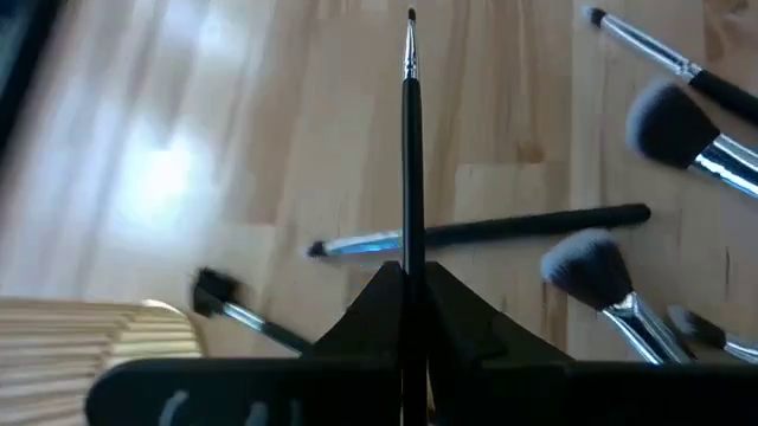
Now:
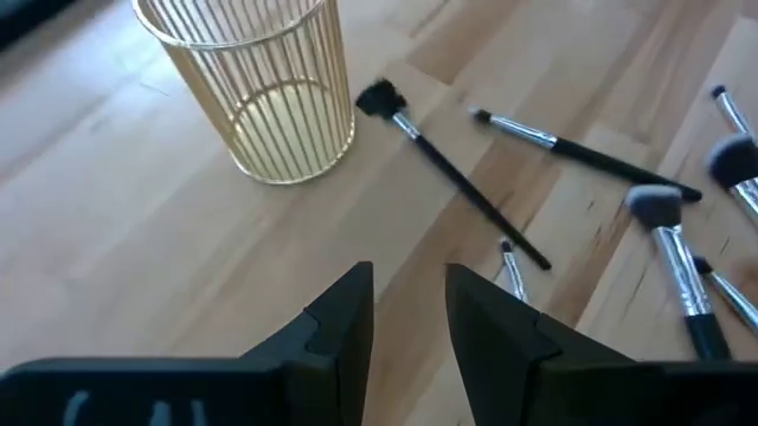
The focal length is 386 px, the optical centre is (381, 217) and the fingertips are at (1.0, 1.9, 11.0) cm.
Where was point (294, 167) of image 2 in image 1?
out of view
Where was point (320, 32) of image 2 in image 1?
out of view
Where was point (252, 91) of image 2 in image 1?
out of view
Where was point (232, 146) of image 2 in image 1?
out of view
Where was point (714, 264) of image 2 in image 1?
[725, 315]
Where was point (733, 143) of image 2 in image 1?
[657, 94]
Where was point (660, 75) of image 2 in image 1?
[511, 38]
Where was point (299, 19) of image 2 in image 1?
out of view
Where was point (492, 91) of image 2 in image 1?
[320, 205]
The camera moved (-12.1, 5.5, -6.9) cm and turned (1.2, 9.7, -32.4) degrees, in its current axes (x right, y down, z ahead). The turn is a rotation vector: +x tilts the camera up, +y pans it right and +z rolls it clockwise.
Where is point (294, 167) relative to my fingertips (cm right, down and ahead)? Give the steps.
Same point in image 1: out of view, so can't triangulate
Depth by eye ≈ 21.6 cm
Right of the camera = (x - centre x) × depth / focal length = (294 - 381) × 21.6 / 386 = -4.9 cm
Down from the camera = (y - centre y) × depth / focal length = (167 - 217) × 21.6 / 386 = -2.8 cm
From the fingertips = (right, down, depth) - fingertips = (-4.9, -2.8, 21.6) - (1.0, 1.9, 11.0) = (-5.9, -4.7, 10.6) cm
Between the fingers? no
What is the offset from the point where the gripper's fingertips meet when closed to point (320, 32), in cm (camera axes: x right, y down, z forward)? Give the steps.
Same point in image 1: out of view, so can't triangulate
Depth by eye ≈ 14.8 cm
Right of the camera = (x - centre x) × depth / focal length = (320 - 381) × 14.8 / 386 = -2.3 cm
Down from the camera = (y - centre y) × depth / focal length = (32 - 217) × 14.8 / 386 = -7.1 cm
From the fingertips = (right, down, depth) - fingertips = (-2.3, -7.1, 14.8) - (1.0, 1.9, 11.0) = (-3.3, -9.0, 3.8) cm
Between the fingers? no
